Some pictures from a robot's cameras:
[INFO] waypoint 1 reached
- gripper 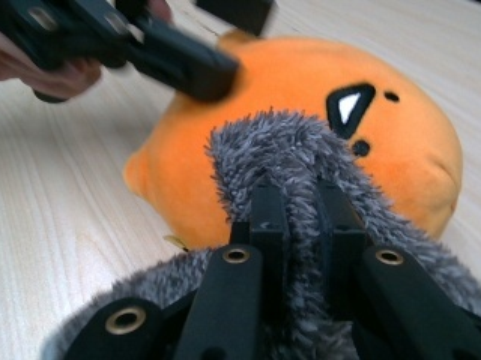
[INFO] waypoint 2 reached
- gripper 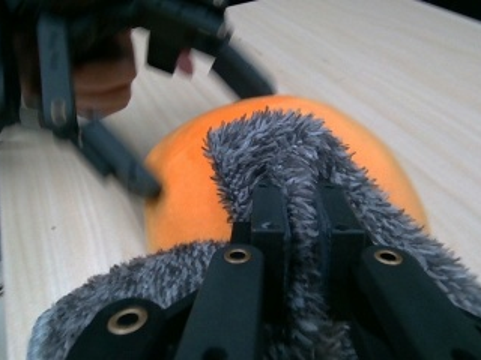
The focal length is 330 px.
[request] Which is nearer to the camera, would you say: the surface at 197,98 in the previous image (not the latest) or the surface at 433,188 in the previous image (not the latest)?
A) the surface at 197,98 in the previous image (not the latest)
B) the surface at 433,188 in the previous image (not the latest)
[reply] B
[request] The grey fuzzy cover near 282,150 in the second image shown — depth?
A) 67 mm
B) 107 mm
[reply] B
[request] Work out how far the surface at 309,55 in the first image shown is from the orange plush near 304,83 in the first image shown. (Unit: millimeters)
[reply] 22 mm
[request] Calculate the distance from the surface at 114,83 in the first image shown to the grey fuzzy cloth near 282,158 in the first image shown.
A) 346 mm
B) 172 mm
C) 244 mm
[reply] C
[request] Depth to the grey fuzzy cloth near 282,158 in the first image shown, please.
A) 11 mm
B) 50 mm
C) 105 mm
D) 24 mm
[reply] C
